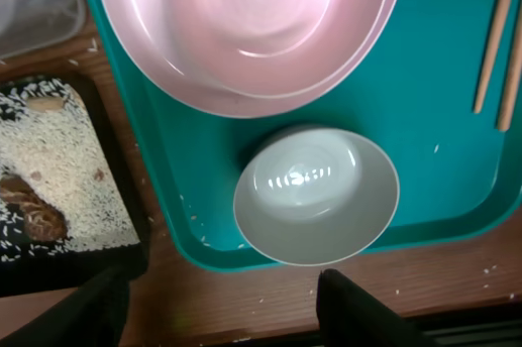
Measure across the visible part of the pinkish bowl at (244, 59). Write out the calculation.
Real span ≈ 15.8 cm
Opposite edges: (126, 50), (368, 50)
Span in pixels = 368 - 126 = 242 px
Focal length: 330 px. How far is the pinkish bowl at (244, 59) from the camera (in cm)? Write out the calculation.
Depth = focal length · real span / span in pixels = 330 · 15.8 / 242 = 21.5 cm
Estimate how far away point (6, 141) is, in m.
0.273
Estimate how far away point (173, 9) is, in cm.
21.7
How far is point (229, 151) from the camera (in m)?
0.276
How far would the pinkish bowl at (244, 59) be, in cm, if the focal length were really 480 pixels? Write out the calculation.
Depth = focal length · real span / span in pixels = 480 · 15.8 / 242 = 31.3 cm
